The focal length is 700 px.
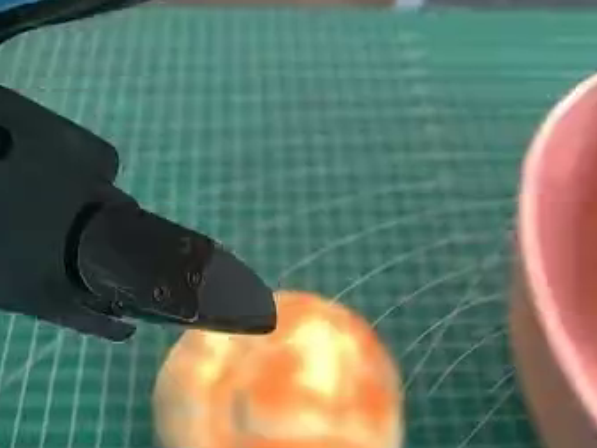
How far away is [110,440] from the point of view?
246 mm

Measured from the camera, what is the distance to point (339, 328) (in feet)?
0.749

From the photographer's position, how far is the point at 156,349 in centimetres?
26.8

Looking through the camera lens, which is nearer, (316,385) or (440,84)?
(316,385)

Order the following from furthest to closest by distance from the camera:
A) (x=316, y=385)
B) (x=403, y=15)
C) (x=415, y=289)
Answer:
(x=403, y=15)
(x=415, y=289)
(x=316, y=385)

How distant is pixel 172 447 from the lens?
0.717 feet

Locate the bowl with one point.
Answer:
(583,378)

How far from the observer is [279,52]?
37.8 centimetres

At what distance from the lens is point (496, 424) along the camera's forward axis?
263 mm

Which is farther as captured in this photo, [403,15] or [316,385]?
[403,15]

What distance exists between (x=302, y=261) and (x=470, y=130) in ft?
0.395

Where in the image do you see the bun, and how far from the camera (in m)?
(280, 417), 0.209 m

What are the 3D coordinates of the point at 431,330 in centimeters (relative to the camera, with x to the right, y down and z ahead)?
(5.2, 4.1, 28.3)

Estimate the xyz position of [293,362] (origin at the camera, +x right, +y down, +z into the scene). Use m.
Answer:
(-0.002, 0.041, 0.216)

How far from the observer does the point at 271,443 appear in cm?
20.8

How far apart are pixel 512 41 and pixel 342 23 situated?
0.099 m

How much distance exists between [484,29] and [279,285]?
0.218 m

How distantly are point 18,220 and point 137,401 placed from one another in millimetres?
184

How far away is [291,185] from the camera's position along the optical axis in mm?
321
